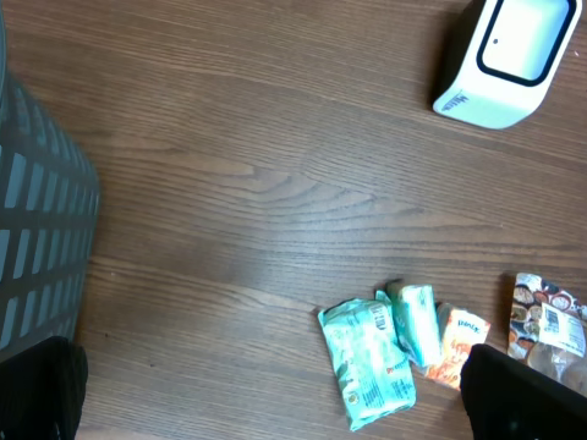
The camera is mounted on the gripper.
- If the gripper were to line up with the grey slatted basket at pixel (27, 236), would it shift left or right?
= left
- Along the approach axis only, how far from the fingertips to the orange packet, in meters? Round it. Number only.
= 0.24
- Is it a move to the right to line the TCP up with the orange packet?
= Yes.
